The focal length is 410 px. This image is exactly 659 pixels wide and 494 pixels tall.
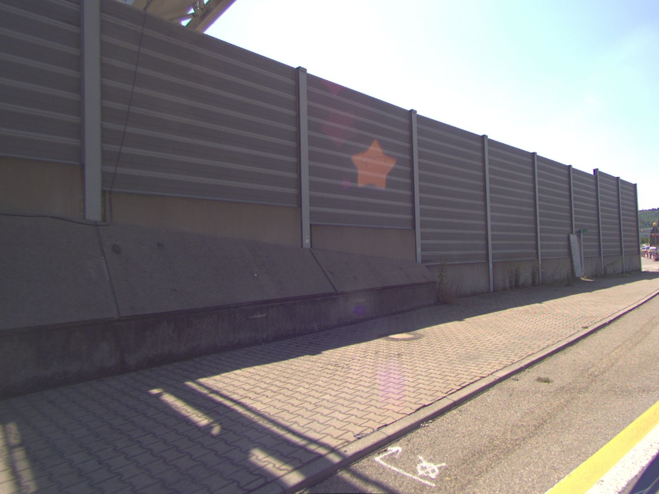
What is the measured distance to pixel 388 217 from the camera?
1082 cm

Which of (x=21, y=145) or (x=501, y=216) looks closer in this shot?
(x=21, y=145)

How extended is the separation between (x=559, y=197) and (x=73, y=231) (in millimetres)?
18777

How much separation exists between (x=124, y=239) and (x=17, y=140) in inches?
72.9

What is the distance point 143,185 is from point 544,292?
12242 mm

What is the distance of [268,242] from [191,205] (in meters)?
1.63

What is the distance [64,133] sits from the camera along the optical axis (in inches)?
244

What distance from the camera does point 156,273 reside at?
19.9 feet

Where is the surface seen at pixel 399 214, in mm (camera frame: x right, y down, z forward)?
(1921, -848, 11119)

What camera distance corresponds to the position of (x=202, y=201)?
740 cm

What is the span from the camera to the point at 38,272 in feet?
16.8

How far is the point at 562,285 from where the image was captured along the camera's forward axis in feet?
50.3

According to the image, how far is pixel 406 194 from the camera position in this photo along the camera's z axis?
11.3m

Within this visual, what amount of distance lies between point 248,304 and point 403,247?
560 cm

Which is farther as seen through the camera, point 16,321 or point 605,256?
point 605,256

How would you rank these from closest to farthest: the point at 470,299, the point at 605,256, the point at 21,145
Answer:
1. the point at 21,145
2. the point at 470,299
3. the point at 605,256

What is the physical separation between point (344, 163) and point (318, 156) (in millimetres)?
814

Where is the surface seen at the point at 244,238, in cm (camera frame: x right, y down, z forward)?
(-160, -16, 786)

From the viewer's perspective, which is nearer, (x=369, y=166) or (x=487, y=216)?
(x=369, y=166)

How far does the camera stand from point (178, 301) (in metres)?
5.86

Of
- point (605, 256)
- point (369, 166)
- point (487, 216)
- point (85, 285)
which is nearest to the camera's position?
point (85, 285)

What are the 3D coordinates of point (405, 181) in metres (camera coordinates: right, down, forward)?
(2.16, -1.76, 11.34)

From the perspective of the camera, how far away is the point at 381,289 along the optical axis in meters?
9.24
